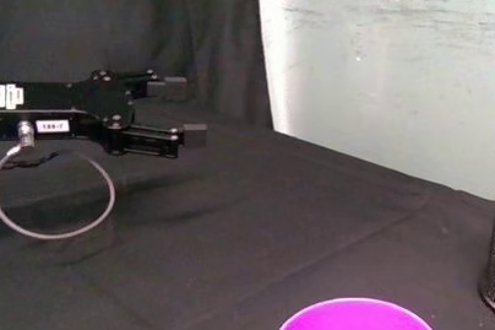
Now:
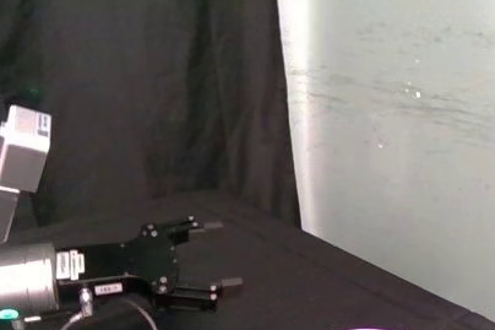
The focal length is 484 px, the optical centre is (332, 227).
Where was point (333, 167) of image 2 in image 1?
[309, 88]
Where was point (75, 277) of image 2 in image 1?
[11, 107]
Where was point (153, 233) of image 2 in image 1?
[106, 78]
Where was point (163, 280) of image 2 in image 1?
[116, 117]
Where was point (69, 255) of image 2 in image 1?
[5, 88]
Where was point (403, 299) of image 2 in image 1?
[384, 180]
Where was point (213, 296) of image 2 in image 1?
[174, 137]
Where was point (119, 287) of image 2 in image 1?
[65, 125]
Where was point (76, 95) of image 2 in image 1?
out of view
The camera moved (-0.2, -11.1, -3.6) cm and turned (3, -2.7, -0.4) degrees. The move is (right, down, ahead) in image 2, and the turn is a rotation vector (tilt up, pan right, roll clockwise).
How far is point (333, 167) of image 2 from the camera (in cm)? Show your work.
Match in image 1: (309, 88)
Lens distortion: small
Corrected for the turn = (309, 88) rotated by (-3, 2.7, 0.4) degrees = (333, 115)
Shift in y = 115 - 167 = -52 px
Pixels from centre = 115 - 227 = -112 px
Depth = (focal length · move down - pixels from centre · move ahead) / shift = (484 · (-11.1) - (-112) · (-3.6)) / (-52) = (-5372.4 - 403.2) / (-52) = -5775.6 / (-52) = 111.1 cm
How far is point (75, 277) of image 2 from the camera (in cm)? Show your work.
Match in image 1: (11, 107)
Lens distortion: small
Corrected for the turn = (11, 107) rotated by (-3, 2.7, 0.4) degrees = (47, 135)
Shift in y = 135 - 277 = -142 px
Pixels from centre = 135 - 227 = -92 px
Depth = (focal length · move down - pixels from centre · move ahead) / shift = (484 · (-11.1) - (-92) · (-3.6)) / (-142) = (-5372.4 - 331.2) / (-142) = -5703.6 / (-142) = 40.2 cm
